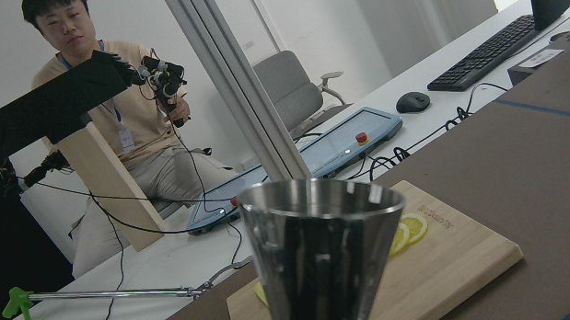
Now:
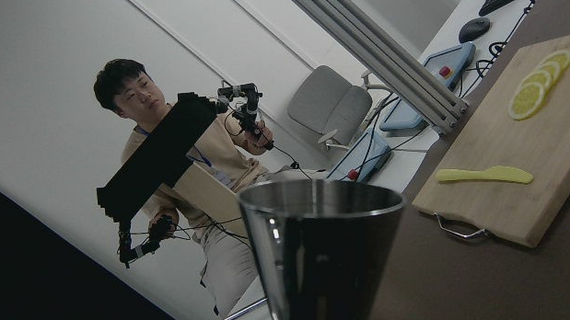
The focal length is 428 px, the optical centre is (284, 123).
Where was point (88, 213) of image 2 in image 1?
out of view
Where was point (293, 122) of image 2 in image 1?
hidden
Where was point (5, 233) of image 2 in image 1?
out of view
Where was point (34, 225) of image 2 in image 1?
out of view
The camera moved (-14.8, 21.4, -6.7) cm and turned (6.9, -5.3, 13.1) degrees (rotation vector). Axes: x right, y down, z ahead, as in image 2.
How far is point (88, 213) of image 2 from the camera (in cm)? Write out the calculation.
In image 1: out of view, so can't triangulate
Depth: about 236.6 cm
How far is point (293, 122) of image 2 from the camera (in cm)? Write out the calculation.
In image 1: hidden, so can't triangulate
Depth: about 270.8 cm
